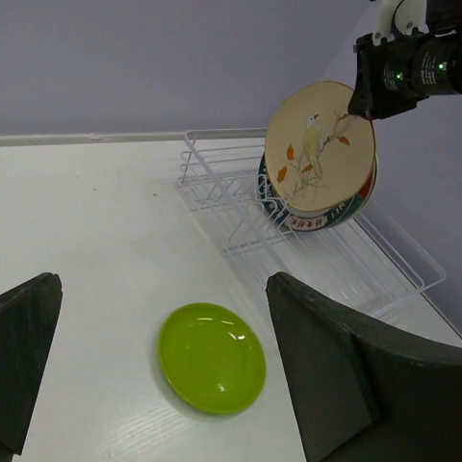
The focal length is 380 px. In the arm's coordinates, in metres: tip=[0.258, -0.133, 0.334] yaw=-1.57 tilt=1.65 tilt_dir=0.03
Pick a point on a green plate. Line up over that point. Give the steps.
Green plate: at (211, 353)
Going straight down, the gripper lands: below the image
Gap right in the image ≈ 0.156 m
Gap up in the image ≈ 0.146 m
Image right, in the arm's axes = (cos(yaw), sin(yaw)) = (cos(-1.57), sin(-1.57)) = (0.001, -1.000)
Image up, in the arm's axes = (-sin(yaw), cos(yaw)) = (1.000, 0.001)
Move = gap right · image right + gap up · image up = 0.156 · (0.001, -1.000) + 0.146 · (1.000, 0.001) = (0.146, -0.156) m
Target = tip + move = (0.258, -0.133) + (0.146, -0.156) = (0.404, -0.289) m
Distance to move = √(0.146² + (-0.156)²) = 0.214 m
Lined up to begin with (within 0.02 m)? 0.214 ≥ 0.02, so no
